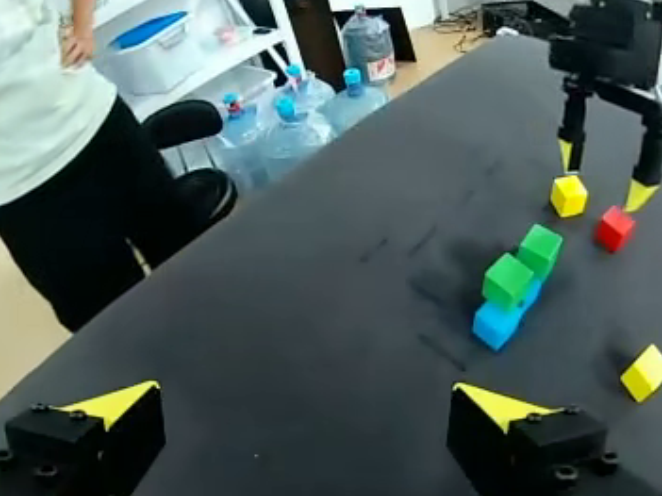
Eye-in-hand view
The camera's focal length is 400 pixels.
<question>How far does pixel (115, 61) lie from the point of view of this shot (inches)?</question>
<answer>47.9 inches</answer>
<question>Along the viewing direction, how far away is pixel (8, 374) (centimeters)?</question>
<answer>132.2 centimeters</answer>
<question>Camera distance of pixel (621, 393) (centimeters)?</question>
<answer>25.1 centimeters</answer>
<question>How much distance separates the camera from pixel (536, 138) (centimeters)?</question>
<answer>47.0 centimeters</answer>
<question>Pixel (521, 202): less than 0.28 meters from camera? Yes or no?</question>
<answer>no</answer>
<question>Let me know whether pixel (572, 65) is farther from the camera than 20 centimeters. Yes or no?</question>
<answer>yes</answer>
